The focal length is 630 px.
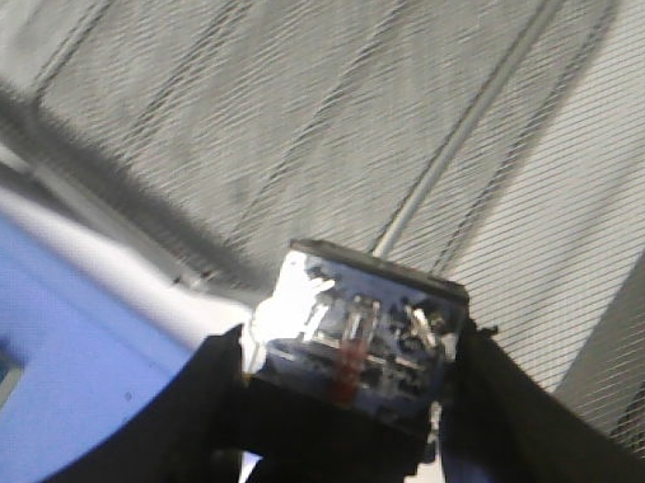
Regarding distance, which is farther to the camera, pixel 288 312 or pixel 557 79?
pixel 557 79

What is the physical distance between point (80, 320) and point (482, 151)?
0.27m

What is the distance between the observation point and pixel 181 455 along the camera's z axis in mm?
77

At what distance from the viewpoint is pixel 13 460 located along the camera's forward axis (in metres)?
0.40

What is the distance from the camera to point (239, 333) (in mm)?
118

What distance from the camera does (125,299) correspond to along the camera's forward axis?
1.280ft

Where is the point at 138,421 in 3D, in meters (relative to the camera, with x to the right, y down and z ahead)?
(-0.022, 0.022, 0.078)

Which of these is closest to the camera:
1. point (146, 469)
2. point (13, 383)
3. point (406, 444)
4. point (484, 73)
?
point (146, 469)

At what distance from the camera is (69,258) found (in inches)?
15.72

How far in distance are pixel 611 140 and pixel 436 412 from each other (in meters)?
0.31

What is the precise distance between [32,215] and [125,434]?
0.38 metres

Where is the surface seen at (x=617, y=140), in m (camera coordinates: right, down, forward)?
(0.173, -0.059, 0.365)

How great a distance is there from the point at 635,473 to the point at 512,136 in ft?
1.04

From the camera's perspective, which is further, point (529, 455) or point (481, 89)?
point (481, 89)

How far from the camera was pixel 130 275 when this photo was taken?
1.351 feet

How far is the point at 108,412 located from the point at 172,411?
345 millimetres

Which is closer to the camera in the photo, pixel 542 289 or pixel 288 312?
pixel 288 312

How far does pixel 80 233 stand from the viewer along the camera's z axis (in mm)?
420

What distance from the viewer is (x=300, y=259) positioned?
0.11 meters

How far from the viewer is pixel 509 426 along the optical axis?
86mm

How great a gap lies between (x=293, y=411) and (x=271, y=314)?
0.02 m

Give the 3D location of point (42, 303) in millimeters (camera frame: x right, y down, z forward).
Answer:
(-181, 40, 416)

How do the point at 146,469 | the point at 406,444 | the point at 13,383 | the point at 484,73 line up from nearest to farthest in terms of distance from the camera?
1. the point at 146,469
2. the point at 406,444
3. the point at 484,73
4. the point at 13,383
